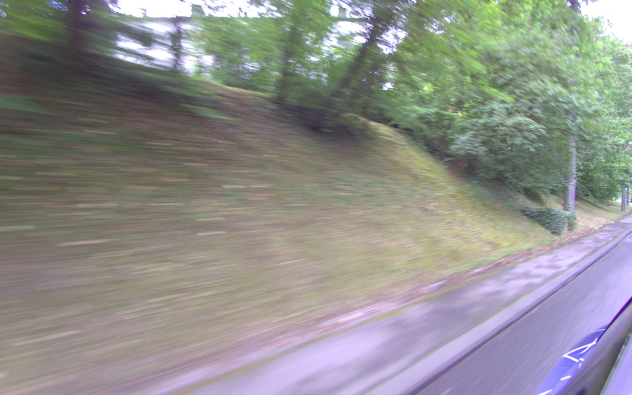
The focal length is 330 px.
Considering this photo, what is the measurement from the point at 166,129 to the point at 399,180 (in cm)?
565

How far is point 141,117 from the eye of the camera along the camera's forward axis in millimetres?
5863

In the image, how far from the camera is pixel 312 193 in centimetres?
608

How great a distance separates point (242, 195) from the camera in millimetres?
5087

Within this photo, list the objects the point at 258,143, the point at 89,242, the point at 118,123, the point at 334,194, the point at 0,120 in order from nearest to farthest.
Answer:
the point at 89,242 < the point at 0,120 < the point at 118,123 < the point at 334,194 < the point at 258,143

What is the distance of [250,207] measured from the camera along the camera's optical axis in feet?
16.3

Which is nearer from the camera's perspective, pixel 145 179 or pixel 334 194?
pixel 145 179

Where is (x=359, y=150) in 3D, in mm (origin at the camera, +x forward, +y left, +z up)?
(9403, -1364, 1204)

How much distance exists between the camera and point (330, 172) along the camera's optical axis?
7.11m

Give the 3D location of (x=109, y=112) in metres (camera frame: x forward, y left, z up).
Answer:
(5.46, 3.38, 1.31)

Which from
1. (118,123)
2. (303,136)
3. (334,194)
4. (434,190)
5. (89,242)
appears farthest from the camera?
(434,190)

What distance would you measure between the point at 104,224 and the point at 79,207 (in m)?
0.37

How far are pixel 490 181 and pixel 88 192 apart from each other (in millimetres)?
14171

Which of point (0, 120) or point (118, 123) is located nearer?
point (0, 120)

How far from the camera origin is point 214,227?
4299 millimetres

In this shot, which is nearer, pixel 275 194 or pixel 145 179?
pixel 145 179

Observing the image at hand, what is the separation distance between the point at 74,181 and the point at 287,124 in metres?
5.53

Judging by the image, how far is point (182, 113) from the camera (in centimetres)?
661

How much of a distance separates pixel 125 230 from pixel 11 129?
217 centimetres

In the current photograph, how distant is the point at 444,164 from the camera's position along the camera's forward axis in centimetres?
1282

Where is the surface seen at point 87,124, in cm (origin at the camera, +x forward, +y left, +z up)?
(509, 350, 104)

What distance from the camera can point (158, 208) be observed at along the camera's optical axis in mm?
4170

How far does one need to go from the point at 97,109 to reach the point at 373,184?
5542 mm
